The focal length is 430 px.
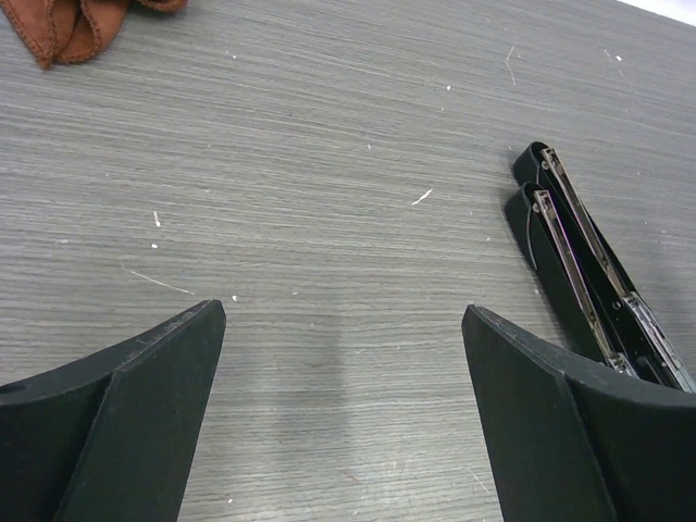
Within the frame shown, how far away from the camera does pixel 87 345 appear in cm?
22.0

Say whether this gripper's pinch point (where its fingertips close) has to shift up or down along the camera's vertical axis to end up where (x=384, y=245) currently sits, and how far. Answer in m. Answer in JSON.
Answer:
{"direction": "up", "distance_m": 0.029}

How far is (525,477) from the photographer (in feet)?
0.319

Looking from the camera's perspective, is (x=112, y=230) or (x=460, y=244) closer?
(x=112, y=230)

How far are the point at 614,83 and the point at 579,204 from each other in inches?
9.12

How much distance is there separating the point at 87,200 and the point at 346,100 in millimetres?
198

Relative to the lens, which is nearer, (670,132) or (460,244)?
(460,244)

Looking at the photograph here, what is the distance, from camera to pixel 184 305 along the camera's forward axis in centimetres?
24.3

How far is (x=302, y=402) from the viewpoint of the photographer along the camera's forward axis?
24.3cm

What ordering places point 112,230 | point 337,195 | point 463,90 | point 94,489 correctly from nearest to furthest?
point 94,489 → point 112,230 → point 337,195 → point 463,90

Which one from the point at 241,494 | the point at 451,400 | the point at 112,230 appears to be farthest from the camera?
the point at 451,400

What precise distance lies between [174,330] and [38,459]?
52mm

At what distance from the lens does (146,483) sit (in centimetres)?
9.3

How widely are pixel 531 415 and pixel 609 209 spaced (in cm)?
36.4

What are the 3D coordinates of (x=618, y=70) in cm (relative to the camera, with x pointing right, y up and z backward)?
(30.7, 21.9, -47.8)

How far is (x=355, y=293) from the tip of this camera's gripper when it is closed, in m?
0.129

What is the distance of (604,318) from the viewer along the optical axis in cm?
30.7

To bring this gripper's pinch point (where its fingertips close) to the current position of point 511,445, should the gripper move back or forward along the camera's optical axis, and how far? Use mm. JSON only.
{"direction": "back", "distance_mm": 44}

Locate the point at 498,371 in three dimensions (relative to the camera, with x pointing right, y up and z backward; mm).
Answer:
(41, -29, -115)

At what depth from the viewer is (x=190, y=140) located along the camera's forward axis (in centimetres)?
28.1

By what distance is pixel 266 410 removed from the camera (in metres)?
0.236

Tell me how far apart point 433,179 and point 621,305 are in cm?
16.9

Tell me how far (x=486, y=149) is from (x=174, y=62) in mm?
255

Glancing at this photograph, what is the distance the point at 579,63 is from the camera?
0.458 meters

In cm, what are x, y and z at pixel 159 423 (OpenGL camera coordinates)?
(-4.4, -3.8, -9.9)

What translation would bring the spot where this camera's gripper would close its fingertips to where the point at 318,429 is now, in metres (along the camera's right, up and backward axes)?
(-0.015, -0.077, -0.091)

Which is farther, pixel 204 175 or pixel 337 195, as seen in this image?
pixel 337 195
